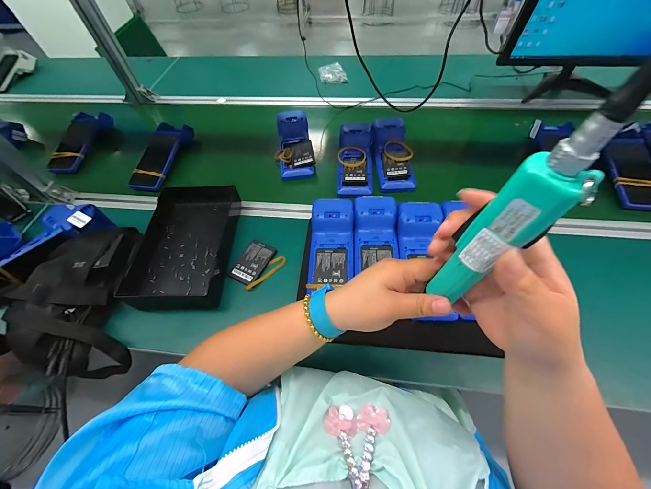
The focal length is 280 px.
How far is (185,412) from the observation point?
0.920 ft

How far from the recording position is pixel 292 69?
1.183 m

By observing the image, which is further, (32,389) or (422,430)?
(32,389)

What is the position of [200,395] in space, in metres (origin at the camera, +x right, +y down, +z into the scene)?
(-0.132, 0.158, 0.295)

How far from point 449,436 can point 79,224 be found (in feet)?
2.224

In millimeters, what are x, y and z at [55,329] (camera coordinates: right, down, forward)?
(-423, 132, 439)

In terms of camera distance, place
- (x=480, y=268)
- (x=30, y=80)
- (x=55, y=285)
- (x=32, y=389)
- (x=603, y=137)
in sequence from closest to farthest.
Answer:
1. (x=603, y=137)
2. (x=480, y=268)
3. (x=55, y=285)
4. (x=32, y=389)
5. (x=30, y=80)

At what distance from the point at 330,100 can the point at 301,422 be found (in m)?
0.809

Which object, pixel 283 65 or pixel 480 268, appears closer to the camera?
pixel 480 268

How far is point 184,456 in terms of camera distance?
247mm

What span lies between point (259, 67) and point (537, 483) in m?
1.398

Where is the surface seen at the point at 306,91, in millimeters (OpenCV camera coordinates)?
(-84, -663, 1218)

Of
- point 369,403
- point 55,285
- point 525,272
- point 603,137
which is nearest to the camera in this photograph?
point 603,137

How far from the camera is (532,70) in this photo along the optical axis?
84.4cm

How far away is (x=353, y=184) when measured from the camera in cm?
63.2

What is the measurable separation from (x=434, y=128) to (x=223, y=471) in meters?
0.858

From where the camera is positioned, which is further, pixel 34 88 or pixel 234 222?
pixel 34 88

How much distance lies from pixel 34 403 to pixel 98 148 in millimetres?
928

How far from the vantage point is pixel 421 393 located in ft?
1.474

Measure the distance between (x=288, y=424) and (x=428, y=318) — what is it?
29.2 centimetres

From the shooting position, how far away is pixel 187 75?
103.5cm

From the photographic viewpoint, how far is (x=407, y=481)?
24.2 cm

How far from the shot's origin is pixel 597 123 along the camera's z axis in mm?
131
